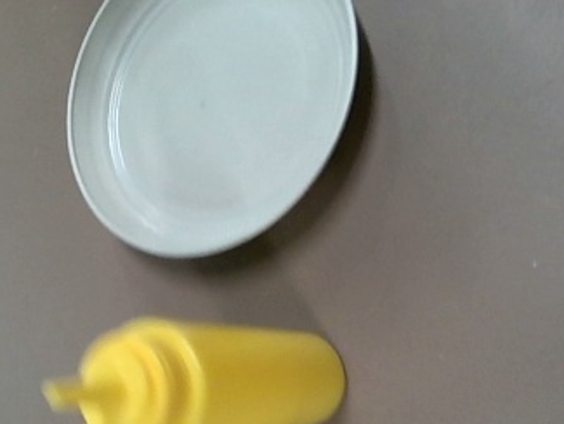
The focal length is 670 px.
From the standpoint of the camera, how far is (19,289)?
18.17 inches

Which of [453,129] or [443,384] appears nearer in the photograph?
[443,384]

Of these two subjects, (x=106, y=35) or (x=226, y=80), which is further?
(x=106, y=35)

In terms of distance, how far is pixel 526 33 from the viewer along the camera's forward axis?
1.088 feet

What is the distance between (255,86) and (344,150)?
6.9 centimetres

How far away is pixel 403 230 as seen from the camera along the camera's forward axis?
0.341 m

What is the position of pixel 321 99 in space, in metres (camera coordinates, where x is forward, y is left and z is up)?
(0.365, -0.021, 0.059)

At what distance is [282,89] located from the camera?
0.384m

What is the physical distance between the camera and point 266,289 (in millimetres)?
371

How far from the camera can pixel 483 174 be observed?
0.328m

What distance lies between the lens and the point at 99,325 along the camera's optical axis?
16.62 inches

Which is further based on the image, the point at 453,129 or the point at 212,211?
the point at 212,211

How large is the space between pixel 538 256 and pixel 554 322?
0.030 metres

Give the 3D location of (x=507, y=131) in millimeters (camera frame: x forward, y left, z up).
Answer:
(327, -107, 38)

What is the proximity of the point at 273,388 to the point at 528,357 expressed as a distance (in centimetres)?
11.9

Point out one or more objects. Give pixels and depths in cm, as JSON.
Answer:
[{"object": "bottle", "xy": [214, 390], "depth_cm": 22.8}]

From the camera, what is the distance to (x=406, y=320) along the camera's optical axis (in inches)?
13.04

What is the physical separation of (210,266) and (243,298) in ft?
0.097
